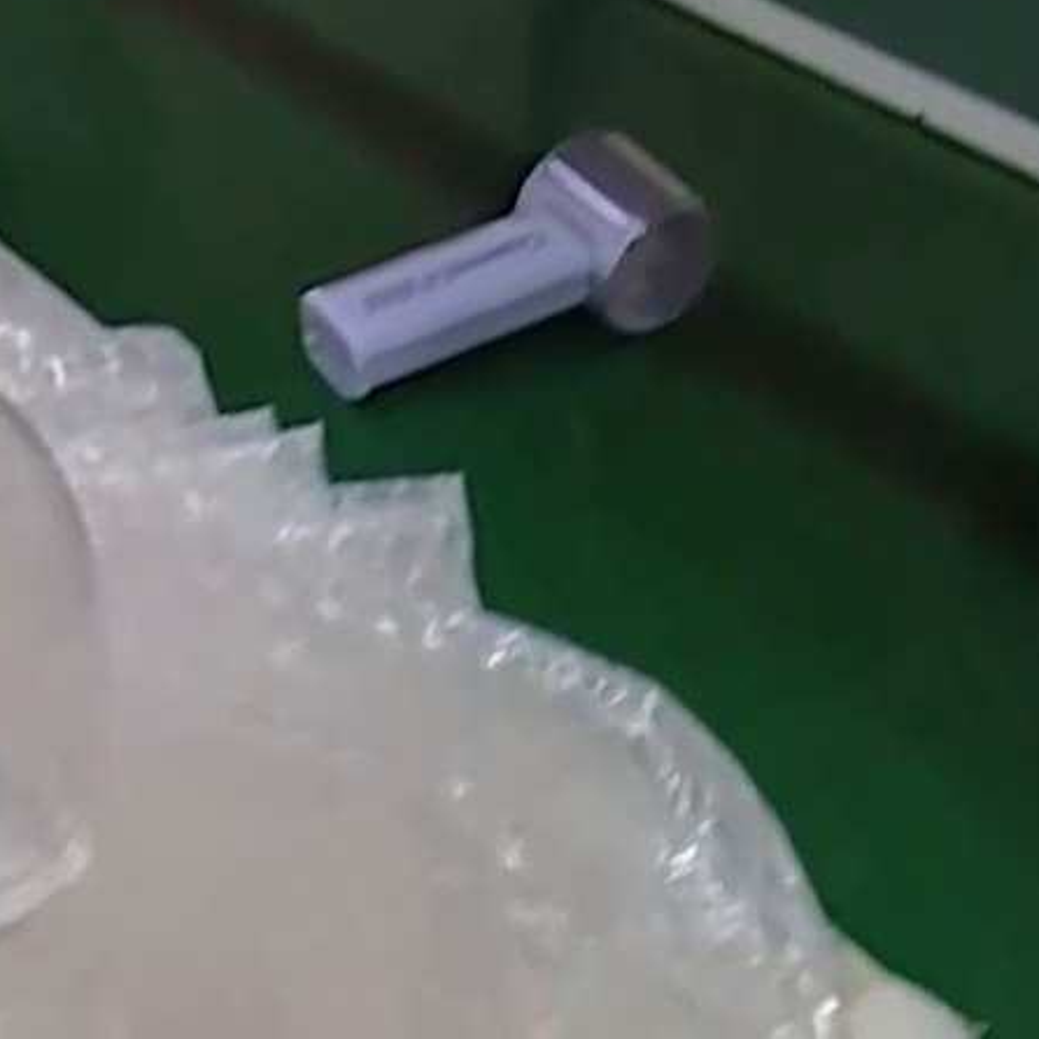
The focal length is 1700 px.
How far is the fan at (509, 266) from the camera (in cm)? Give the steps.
Opposite edges: (300, 310), (708, 214)
True size: about 15.2 cm
Apparent size = sqrt((708 - 300)^2 + (310 - 214)^2) = 419 px
Depth = focal length * true size / apparent size = 1700 * 15.2 / 419 = 61.7 cm
